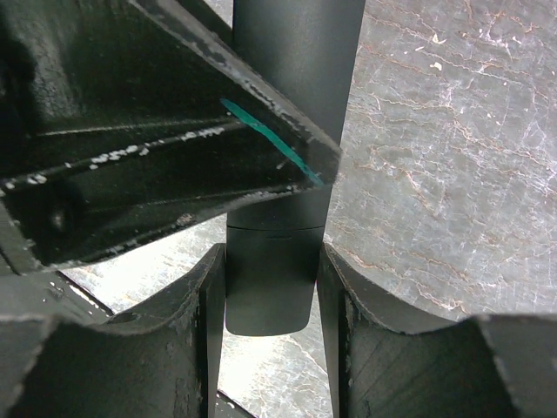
Prompt: How do pixel (x=172, y=113) and pixel (x=252, y=238) compare, which is closer to the camera?
Response: pixel (x=172, y=113)

Prompt: How do pixel (x=198, y=124) and pixel (x=426, y=297) compare, which is closer to the camera?
Response: pixel (x=198, y=124)

Prompt: How do pixel (x=364, y=269) and pixel (x=132, y=100) compare, which is closer to the camera?
Response: pixel (x=132, y=100)

Prompt: Camera distance of pixel (x=493, y=178)?
Response: 0.304 m

